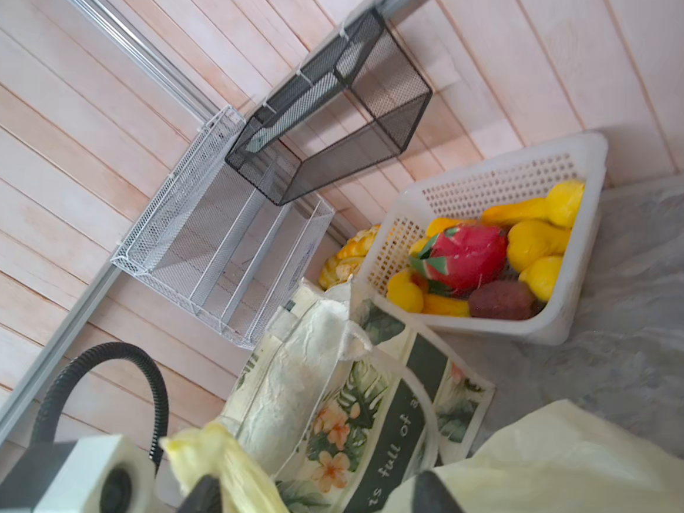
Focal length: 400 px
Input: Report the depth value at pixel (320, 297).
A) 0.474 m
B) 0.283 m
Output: A) 0.474 m
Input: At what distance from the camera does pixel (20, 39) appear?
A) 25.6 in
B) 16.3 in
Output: A) 25.6 in
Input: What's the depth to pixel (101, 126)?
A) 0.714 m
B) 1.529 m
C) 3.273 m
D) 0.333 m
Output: A) 0.714 m
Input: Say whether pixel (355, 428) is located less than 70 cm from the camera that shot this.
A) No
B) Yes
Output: B) Yes
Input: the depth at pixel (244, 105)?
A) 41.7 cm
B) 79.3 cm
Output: B) 79.3 cm
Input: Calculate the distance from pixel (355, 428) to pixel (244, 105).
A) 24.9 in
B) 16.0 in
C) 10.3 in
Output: A) 24.9 in
